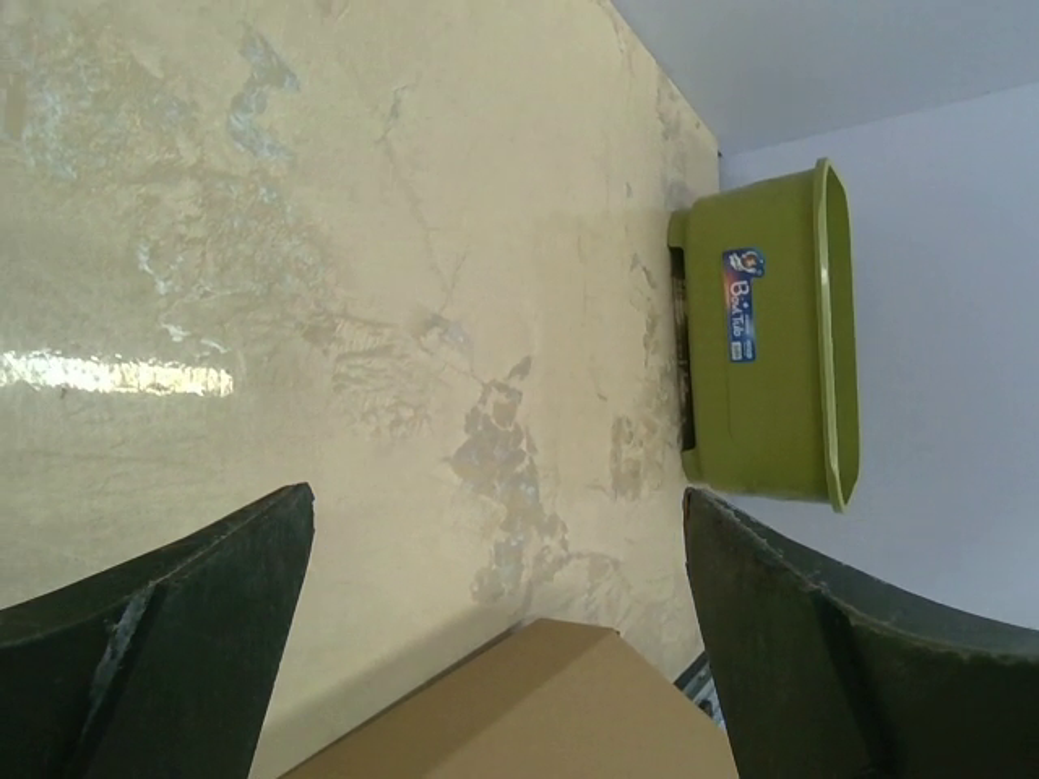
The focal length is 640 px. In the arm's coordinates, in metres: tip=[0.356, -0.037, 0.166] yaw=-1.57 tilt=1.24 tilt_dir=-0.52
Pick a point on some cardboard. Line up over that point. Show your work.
Cardboard: at (560, 701)
Going straight down, the gripper lands at: (152, 486)
Error right in the picture ≈ 0.184 m
Error up in the picture ≈ -0.117 m
Picture right, in the arm's axes = (cos(yaw), sin(yaw)) = (cos(-1.57), sin(-1.57)) = (0.001, -1.000)
Picture up, in the arm's axes = (-sin(yaw), cos(yaw)) = (1.000, 0.001)
Move = error right × picture right + error up × picture up = 0.184 × (0.001, -1.000) + (-0.117) × (1.000, 0.001) = (-0.117, -0.184) m
New position = tip + move = (0.356, -0.037) + (-0.117, -0.184) = (0.239, -0.221) m
Distance to move = √((-0.117)² + (-0.184)²) = 0.218 m
Lined up to begin with (within 0.02 m)? 0.218 ≥ 0.02, so no
